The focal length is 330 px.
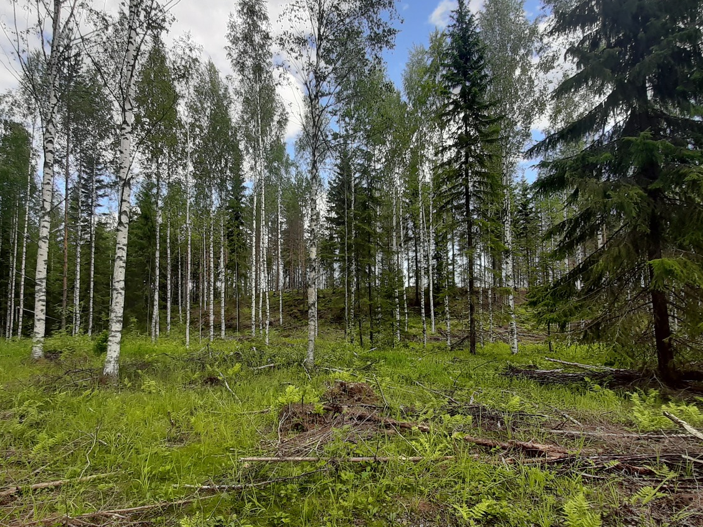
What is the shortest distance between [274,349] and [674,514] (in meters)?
10.5

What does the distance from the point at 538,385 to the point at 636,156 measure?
4.61m

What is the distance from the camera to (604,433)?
159 inches

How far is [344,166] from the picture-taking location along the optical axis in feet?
59.0

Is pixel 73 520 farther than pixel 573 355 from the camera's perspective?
No

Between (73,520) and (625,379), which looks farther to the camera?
(625,379)

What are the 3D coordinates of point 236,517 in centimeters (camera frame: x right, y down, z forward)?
(-92, 200, 226)

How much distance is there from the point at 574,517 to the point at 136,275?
27475 millimetres

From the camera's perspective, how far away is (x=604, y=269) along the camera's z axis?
7.23 meters

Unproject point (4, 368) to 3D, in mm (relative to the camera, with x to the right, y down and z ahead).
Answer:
(-8141, 2445, 6364)

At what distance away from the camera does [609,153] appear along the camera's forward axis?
7417 millimetres

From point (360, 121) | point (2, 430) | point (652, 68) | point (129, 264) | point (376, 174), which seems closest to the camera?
point (2, 430)

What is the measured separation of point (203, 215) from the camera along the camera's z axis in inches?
696

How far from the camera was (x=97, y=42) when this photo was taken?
9.01 m

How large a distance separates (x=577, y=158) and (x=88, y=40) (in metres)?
12.0

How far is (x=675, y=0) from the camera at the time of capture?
305 inches

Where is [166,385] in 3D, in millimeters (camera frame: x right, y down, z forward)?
(-3671, 2399, 5746)

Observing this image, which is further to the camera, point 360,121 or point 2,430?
point 360,121

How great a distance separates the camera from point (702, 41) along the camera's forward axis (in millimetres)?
7576

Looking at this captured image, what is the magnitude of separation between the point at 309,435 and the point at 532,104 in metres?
16.2

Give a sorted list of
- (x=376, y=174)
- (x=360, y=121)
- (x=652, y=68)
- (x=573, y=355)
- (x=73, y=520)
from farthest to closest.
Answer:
(x=376, y=174) > (x=360, y=121) > (x=573, y=355) > (x=652, y=68) > (x=73, y=520)

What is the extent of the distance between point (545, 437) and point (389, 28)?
12410 mm

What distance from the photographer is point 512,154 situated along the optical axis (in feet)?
49.8
